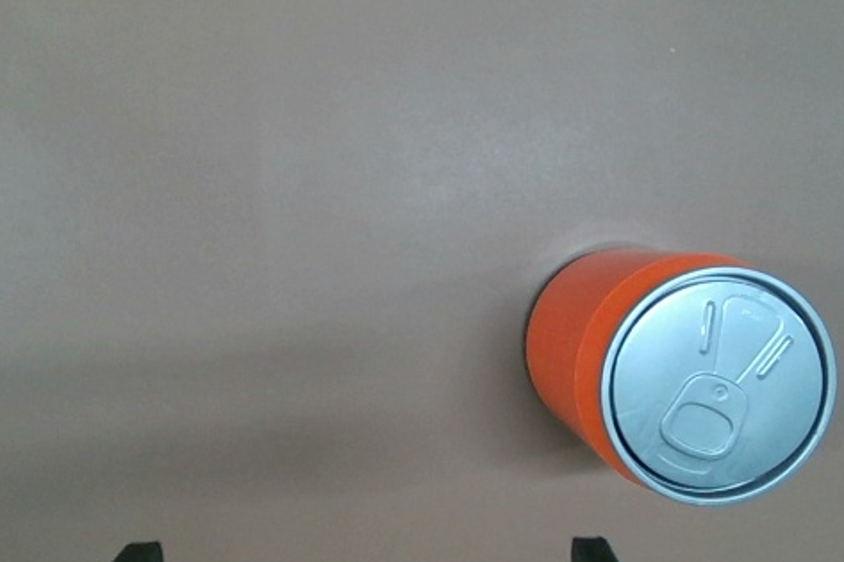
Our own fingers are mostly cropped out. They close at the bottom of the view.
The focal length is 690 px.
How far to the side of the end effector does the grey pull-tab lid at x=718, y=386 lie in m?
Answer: Right: 0.218 m.
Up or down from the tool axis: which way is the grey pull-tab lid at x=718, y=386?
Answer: Down.
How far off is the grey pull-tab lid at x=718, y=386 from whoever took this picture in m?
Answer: Roughly 0.462 m.
